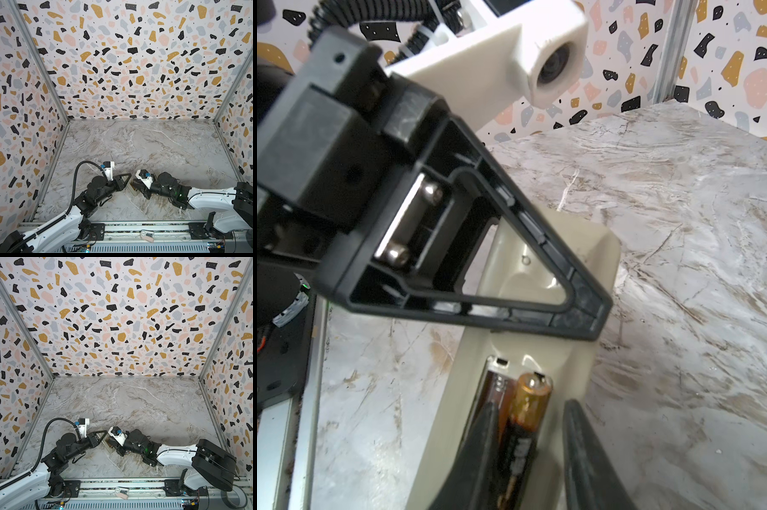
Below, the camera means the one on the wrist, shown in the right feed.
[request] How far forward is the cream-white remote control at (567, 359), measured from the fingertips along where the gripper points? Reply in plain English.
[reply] The forward distance from the fingertips along the tool axis to the cream-white remote control at (567, 359) is 0.010 meters.
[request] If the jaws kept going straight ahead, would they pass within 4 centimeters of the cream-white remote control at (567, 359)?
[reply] Yes
